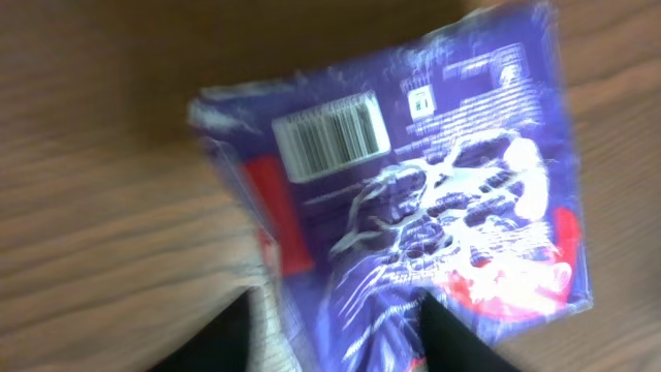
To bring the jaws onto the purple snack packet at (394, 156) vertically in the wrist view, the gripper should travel 0.035 metres up.
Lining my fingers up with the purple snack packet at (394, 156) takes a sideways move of 0.020 metres right.
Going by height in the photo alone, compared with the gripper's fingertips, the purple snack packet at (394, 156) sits higher.
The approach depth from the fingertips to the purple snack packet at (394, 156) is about 0.027 metres.
